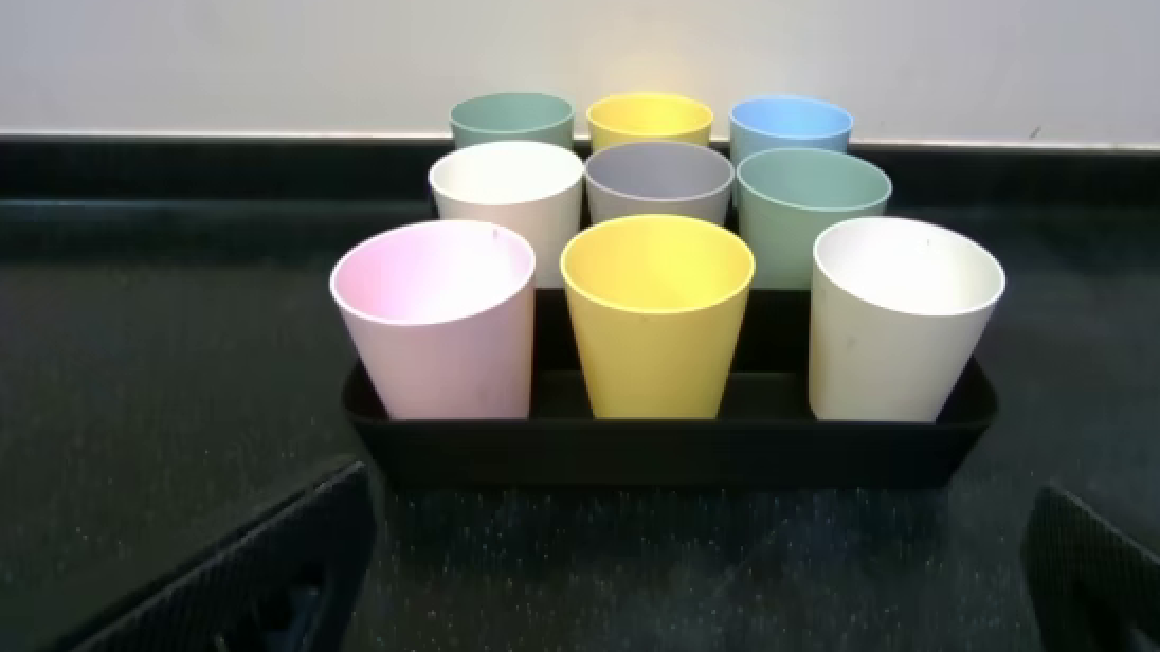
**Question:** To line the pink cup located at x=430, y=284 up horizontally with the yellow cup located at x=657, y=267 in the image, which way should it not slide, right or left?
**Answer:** Left

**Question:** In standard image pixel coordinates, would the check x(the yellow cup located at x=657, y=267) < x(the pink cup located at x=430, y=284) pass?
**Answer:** No

